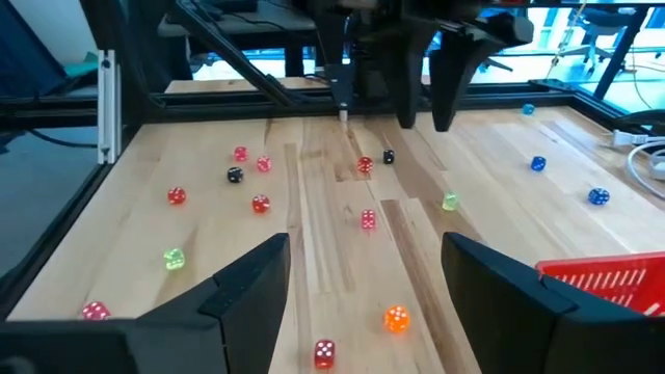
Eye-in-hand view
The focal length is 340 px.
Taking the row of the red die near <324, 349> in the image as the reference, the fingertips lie above it.
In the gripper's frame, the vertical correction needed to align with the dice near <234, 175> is 6.8 cm down.
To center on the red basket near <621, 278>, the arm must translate right.
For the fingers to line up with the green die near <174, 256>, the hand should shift 15.5 cm left.
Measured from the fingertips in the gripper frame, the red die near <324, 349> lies 2.1 cm left, 12.7 cm down and 7.7 cm forward.
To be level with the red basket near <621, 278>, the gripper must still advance 11.1 cm.
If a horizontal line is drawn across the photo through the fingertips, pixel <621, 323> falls below it.
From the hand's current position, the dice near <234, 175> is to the left.
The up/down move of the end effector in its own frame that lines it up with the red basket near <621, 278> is 9.5 cm down.
